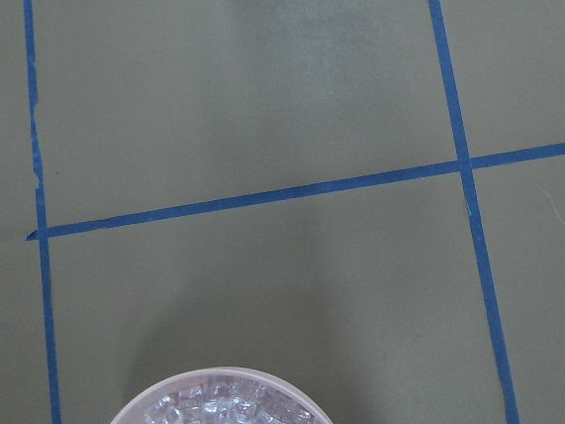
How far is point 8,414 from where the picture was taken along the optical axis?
1.461ft

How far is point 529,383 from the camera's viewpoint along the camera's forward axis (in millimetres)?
375

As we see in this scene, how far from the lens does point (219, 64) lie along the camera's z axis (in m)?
0.438

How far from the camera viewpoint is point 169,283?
0.430 meters

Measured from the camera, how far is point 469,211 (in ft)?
1.287

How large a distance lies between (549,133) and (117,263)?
1.332ft

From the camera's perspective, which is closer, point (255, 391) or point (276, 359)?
point (255, 391)

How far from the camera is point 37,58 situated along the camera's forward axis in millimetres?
470

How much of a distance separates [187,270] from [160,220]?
5.5cm

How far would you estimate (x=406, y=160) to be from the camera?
404mm

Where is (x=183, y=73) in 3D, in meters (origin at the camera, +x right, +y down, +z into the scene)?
(-0.096, -0.134, 0.443)

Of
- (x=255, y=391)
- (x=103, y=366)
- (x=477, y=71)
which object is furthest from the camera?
(x=103, y=366)

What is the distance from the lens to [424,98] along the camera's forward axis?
40.5 cm

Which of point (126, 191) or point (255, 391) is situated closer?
point (255, 391)

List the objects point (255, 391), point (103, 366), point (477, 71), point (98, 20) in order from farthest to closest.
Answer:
point (98, 20) → point (103, 366) → point (477, 71) → point (255, 391)

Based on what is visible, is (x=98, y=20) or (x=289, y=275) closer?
(x=289, y=275)

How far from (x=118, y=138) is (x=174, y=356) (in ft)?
0.706

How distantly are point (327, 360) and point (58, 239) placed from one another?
0.925 ft

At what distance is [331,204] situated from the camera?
16.19 inches

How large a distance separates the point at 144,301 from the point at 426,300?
25.6cm

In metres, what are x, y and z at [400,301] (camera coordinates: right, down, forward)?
(0.102, 0.077, 0.396)

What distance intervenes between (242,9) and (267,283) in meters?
0.263

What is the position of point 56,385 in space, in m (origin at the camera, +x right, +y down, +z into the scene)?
(-0.215, 0.165, 0.440)
